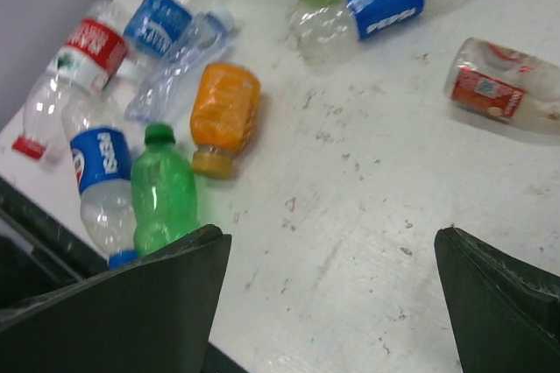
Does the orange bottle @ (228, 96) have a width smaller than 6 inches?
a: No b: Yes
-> b: Yes
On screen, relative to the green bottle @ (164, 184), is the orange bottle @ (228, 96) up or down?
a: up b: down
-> a: up
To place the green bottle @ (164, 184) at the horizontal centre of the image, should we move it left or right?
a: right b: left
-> a: right
